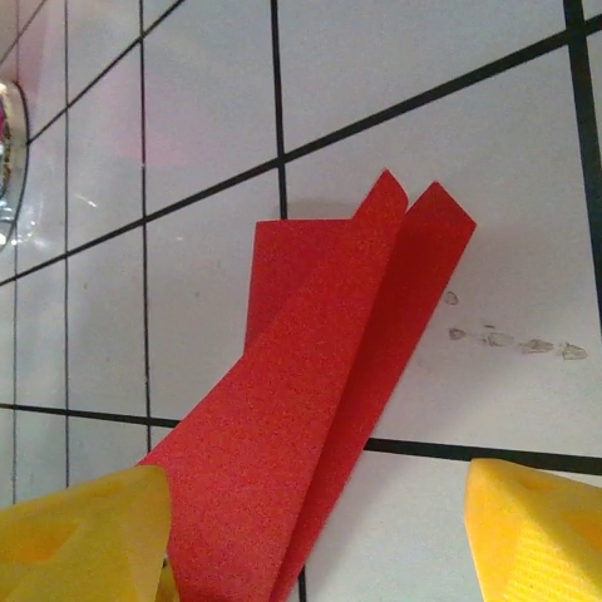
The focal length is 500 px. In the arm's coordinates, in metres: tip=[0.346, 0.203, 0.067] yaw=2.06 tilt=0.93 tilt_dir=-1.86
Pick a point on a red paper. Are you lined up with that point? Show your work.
Red paper: pixel (344, 301)
Going straight down, the gripper lands at: (455, 452)
Gap right in the image ≈ -0.024 m
Gap up in the image ≈ 0.042 m
Image right, in the arm's axes = (cos(yaw), sin(yaw)) = (cos(2.06), sin(2.06)) = (-0.470, 0.883)
Image up, in the arm's axes = (-sin(yaw), cos(yaw)) = (-0.883, -0.470)
Move = gap right × image right + gap up × image up = -0.024 × (-0.470, 0.883) + 0.042 × (-0.883, -0.470) = (-0.026, -0.041) m
New position = tip + move = (0.346, 0.203) + (-0.026, -0.041) = (0.320, 0.162) m
Length of the move = √((-0.026)² + (-0.041)²) = 0.049 m
Lined up (within 0.02 m)? 0.049 ≥ 0.02, so no
